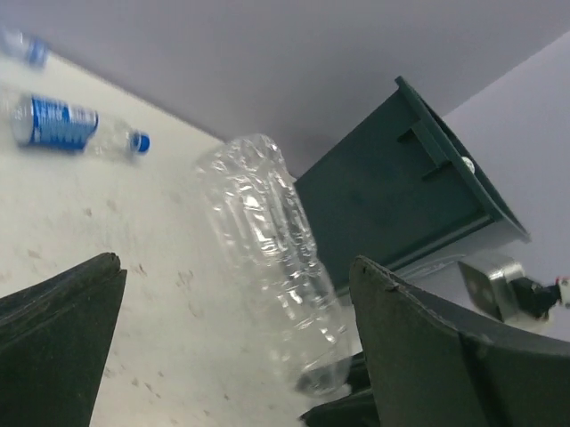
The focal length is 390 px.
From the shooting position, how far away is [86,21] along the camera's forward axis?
539mm

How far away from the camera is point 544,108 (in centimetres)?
83.4

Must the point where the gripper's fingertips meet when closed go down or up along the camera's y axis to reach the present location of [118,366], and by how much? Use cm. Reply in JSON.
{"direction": "down", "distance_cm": 13.7}

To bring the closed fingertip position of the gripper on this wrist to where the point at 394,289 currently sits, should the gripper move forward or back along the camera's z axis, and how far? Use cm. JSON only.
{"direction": "back", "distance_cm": 4.0}

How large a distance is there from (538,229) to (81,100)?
845mm

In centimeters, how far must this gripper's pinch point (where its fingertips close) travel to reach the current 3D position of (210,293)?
40.4

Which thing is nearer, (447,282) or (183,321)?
(183,321)

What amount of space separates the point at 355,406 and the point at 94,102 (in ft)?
1.80

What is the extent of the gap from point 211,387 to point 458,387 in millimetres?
426

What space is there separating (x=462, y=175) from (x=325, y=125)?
0.41m

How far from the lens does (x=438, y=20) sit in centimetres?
72.9

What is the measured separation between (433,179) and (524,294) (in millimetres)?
325

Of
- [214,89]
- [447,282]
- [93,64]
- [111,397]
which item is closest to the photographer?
[111,397]

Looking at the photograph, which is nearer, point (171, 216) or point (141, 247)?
point (141, 247)

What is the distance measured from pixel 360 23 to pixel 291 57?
129 millimetres

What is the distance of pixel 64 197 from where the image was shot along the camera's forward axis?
1.425 feet

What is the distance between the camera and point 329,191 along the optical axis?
0.67 metres

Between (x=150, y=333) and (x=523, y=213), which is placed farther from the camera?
(x=523, y=213)

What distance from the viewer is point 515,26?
2.600 feet

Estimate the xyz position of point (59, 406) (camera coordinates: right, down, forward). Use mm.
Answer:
(-58, 50, 93)

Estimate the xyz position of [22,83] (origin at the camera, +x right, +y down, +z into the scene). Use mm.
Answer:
(-348, -174, 477)

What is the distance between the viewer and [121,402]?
35.6 centimetres

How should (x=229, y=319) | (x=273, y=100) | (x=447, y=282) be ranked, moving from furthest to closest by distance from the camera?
(x=447, y=282) > (x=273, y=100) > (x=229, y=319)

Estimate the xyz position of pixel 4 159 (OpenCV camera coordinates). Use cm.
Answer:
(-31.4, -6.1, 39.9)

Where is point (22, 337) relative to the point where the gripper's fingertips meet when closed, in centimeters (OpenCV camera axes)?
(-3.6, 0.8, -7.1)

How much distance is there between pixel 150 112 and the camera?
2.162ft

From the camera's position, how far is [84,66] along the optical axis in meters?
0.59
